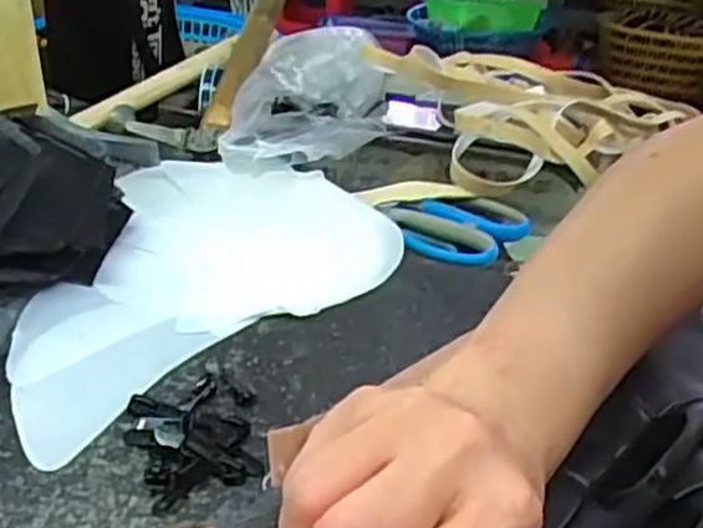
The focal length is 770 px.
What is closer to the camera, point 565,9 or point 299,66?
point 299,66

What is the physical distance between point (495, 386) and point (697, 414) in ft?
0.419

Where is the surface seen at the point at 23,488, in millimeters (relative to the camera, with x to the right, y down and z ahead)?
(-130, 89, 302)

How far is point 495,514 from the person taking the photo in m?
0.195

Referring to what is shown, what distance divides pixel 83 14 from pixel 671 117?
513mm

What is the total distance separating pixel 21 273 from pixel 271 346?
0.464 feet

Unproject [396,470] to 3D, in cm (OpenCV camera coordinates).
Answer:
(1.2, 5.3, 19.8)

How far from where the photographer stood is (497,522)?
7.64 inches

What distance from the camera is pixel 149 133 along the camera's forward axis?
22.90 inches

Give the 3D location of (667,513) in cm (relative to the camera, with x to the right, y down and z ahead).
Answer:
(12.1, 9.6, 29.7)

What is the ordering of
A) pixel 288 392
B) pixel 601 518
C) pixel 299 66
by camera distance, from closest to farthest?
1. pixel 601 518
2. pixel 288 392
3. pixel 299 66

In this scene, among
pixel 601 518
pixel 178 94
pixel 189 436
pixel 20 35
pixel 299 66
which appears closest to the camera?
pixel 601 518

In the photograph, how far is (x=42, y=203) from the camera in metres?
0.409

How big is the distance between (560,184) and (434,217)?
0.342 ft

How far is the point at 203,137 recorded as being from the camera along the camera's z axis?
56.8 cm

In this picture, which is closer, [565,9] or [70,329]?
[70,329]

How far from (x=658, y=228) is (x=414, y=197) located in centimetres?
25.2

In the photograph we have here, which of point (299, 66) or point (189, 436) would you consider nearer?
point (189, 436)

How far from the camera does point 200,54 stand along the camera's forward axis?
0.649 m

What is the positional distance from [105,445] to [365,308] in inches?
6.55

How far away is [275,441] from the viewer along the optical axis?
0.228 metres

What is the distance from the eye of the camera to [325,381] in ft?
1.234

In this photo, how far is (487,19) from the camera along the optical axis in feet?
7.630
